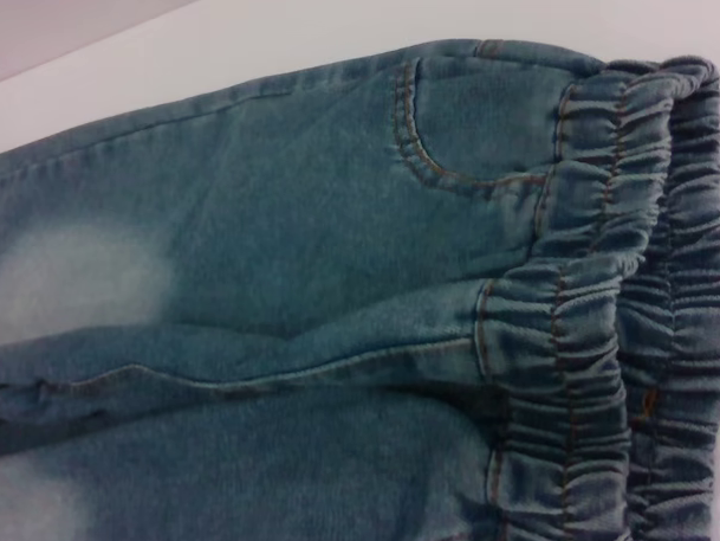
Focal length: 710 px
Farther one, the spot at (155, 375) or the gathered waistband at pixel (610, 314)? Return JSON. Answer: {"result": "spot at (155, 375)"}
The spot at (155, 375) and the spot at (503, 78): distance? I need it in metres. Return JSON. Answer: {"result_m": 0.194}
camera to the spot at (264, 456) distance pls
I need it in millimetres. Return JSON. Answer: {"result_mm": 294}
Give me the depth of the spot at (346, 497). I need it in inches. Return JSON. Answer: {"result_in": 10.6}
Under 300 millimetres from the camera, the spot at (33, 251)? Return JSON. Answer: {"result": false}
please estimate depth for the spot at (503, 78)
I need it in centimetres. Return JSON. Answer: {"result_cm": 29.9}
